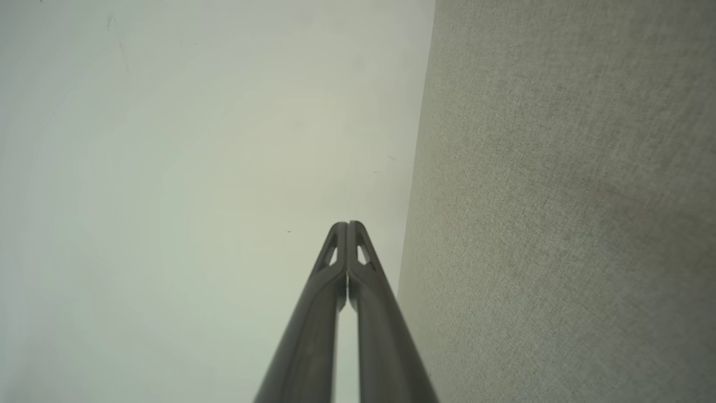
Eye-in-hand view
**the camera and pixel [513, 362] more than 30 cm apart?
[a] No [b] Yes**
a

